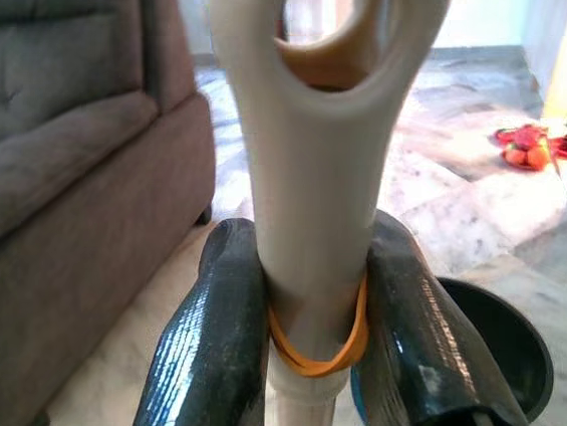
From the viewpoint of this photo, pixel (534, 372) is 62.9 centimetres away.
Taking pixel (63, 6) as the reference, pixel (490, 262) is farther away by 26.2 centimetres.
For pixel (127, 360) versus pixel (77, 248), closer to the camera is pixel (77, 248).
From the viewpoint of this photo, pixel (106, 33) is 89.8 centimetres away.
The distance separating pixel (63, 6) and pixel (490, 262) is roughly 122.8 centimetres.
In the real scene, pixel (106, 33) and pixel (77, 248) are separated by 47.4 centimetres, point to point.
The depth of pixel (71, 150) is 82.8 centimetres.
